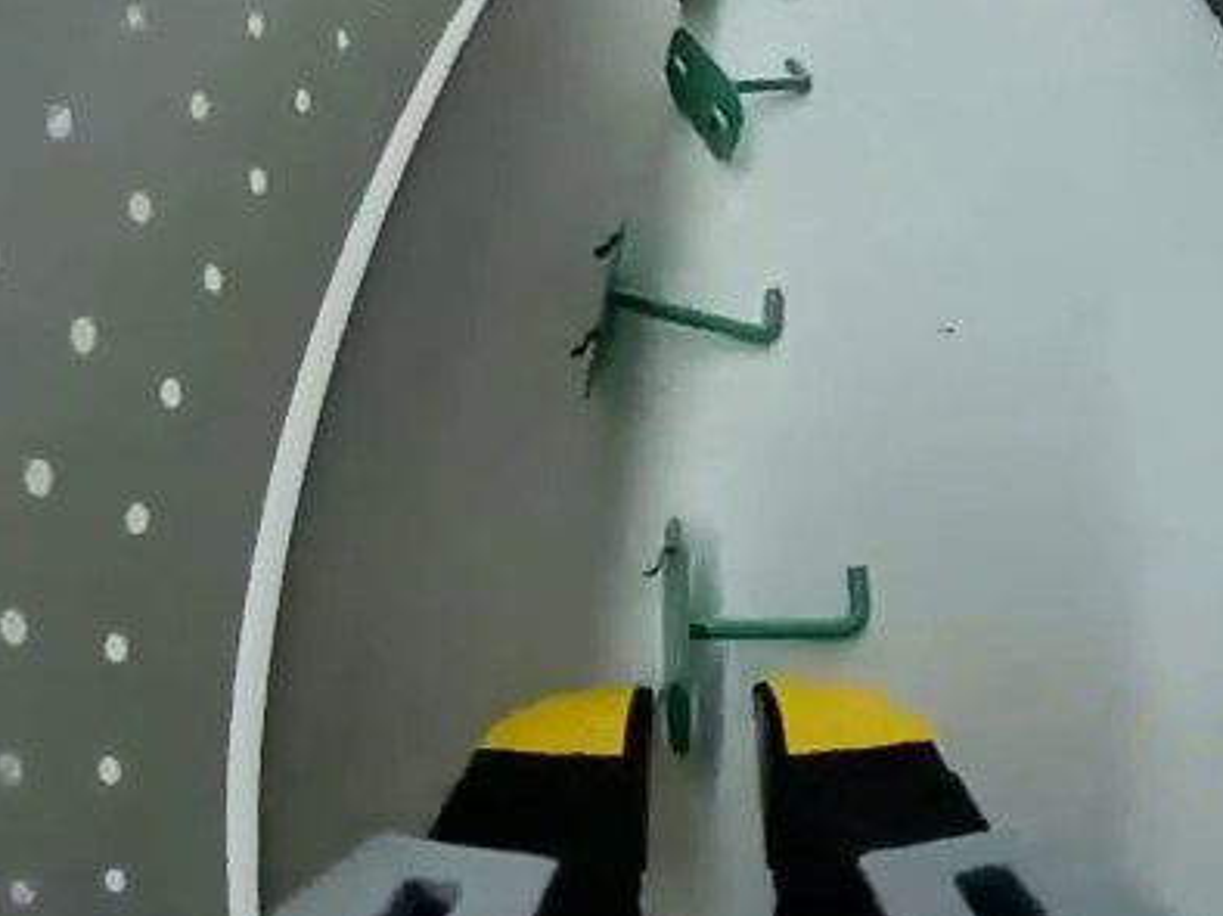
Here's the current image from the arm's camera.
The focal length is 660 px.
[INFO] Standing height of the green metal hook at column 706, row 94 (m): 0.02
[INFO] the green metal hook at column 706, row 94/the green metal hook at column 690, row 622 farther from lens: green metal hook at column 706, row 94
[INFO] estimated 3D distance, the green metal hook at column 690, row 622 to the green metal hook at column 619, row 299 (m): 0.08
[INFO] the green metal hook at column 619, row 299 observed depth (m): 0.16
